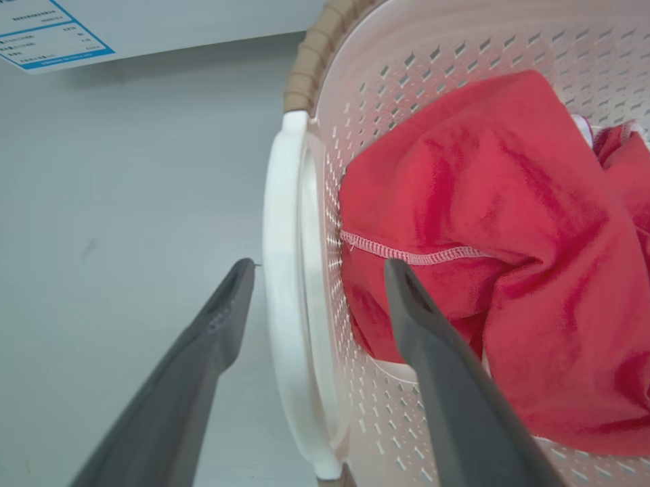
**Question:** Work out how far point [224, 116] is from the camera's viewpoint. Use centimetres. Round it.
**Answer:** 26

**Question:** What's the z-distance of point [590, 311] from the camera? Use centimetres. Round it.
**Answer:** 14

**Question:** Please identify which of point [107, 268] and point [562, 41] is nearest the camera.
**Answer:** point [562, 41]

